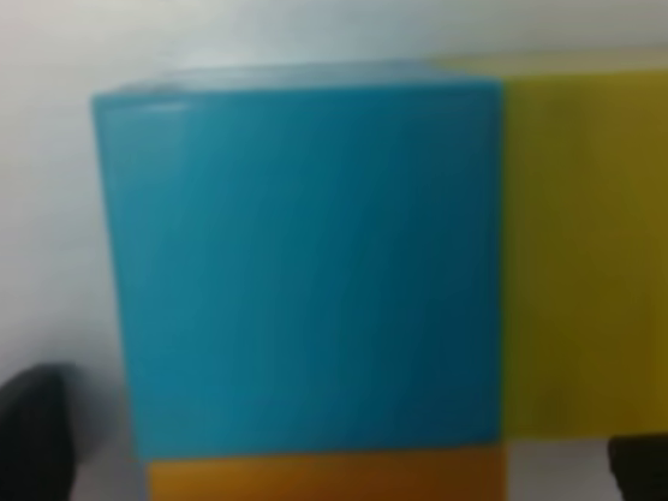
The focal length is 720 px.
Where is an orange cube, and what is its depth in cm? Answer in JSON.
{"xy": [324, 479], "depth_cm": 7.9}
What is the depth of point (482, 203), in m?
0.071
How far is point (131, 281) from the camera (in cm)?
7.1
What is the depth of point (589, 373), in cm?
7.7
